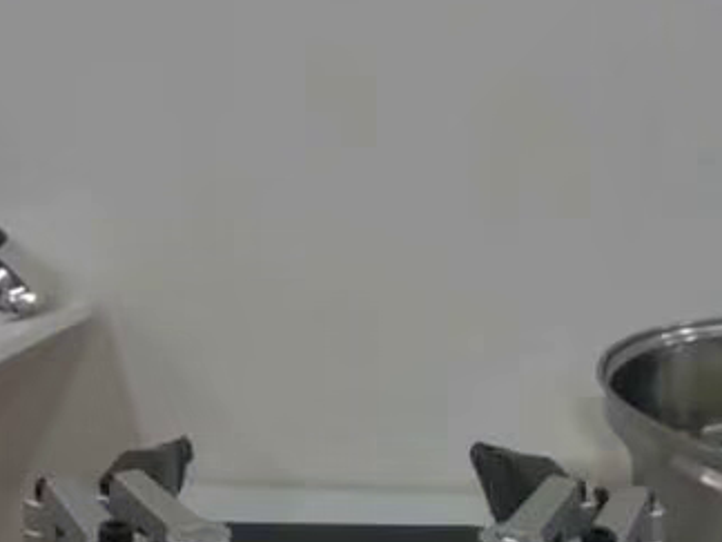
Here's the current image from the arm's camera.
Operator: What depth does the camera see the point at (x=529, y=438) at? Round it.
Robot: about 29 inches
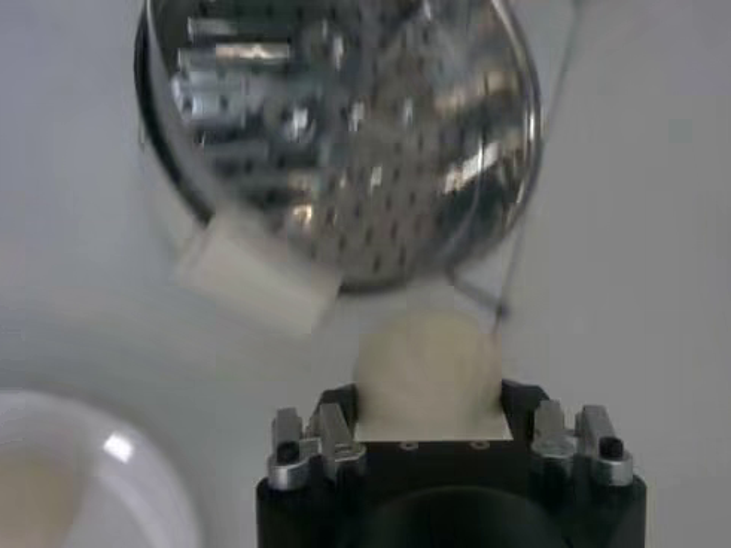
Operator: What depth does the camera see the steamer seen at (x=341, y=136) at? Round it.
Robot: about 15 inches
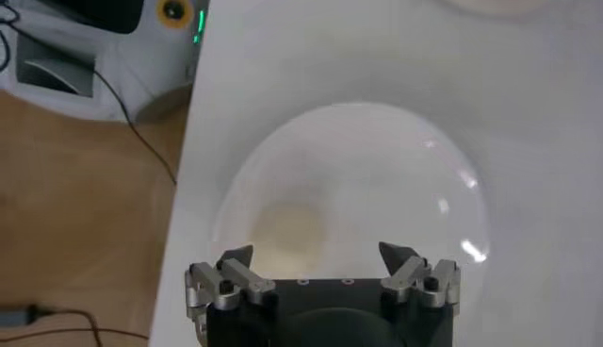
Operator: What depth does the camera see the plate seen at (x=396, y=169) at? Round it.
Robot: about 14 inches
